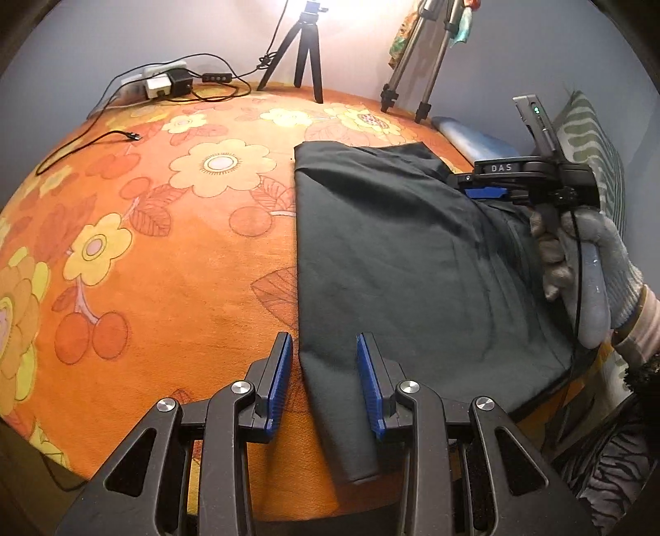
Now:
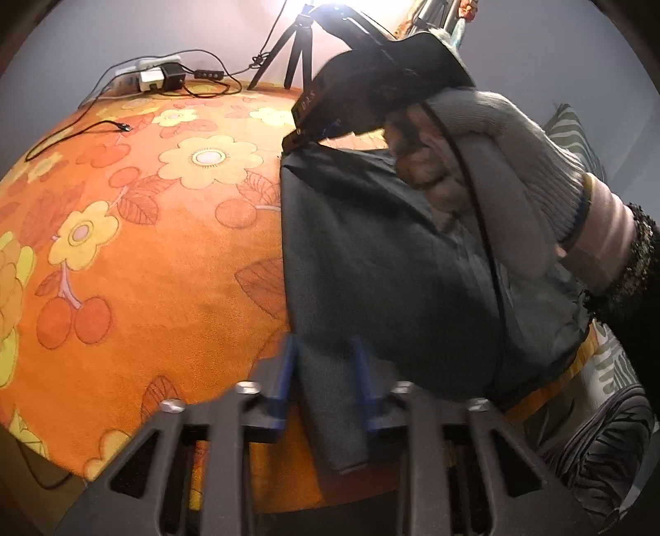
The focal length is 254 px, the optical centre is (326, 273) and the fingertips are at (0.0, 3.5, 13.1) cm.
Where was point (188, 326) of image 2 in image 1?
[204, 339]
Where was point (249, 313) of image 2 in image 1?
[266, 325]
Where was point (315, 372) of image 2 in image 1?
[329, 379]
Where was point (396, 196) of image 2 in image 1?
[417, 196]
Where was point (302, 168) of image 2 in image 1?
[317, 170]
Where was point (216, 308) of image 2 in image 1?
[232, 320]
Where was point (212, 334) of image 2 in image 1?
[228, 347]
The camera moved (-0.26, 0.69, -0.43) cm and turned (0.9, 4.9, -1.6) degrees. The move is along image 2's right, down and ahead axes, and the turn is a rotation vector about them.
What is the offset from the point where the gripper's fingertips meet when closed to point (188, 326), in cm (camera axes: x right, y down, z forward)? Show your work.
In image 1: (204, 339)
Lens distortion: noticeable, but triangulation still works here
Without the rotation = (204, 339) rotated by (-0.9, -4.9, 1.6) degrees = (173, 343)
Parallax in y = 343 - 326 = 17 px
Pixels from centre = 343 - 273 = 70 px
Depth = (focal length × move down - pixels from centre × move ahead) / parallax = (254 × 0.69 - 70 × (-0.43)) / 17 = (175.26 - (-30.1)) / 17 = 205.36 / 17 = 12.1 cm
Right of the camera ≈ -7.5 cm
Down from the camera ≈ 2.9 cm
From the fingertips = (right, down, depth) - fingertips = (-7.5, 2.9, 12.1) - (0.0, 3.5, 13.1) = (-7.5, -0.6, -1.0) cm
Would the fingertips close on that exact spot? no
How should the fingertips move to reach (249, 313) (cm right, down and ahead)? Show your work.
In image 1: (266, 325)
Lens distortion: small
Without the rotation = (266, 325) rotated by (-0.9, -4.9, 1.6) degrees = (241, 328)
Parallax in y = 328 - 313 = 15 px
Pixels from centre = 328 - 273 = 55 px
Depth = (focal length × move down - pixels from centre × move ahead) / parallax = (254 × 0.69 - 55 × (-0.43)) / 15 = (175.26 - (-23.65)) / 15 = 198.91 / 15 = 13.3 cm
Right of the camera ≈ -4.2 cm
Down from the camera ≈ 2.2 cm
From the fingertips = (right, down, depth) - fingertips = (-4.2, 2.2, 13.3) - (0.0, 3.5, 13.1) = (-4.2, -1.3, 0.2) cm
Would the fingertips close on that exact spot? maybe
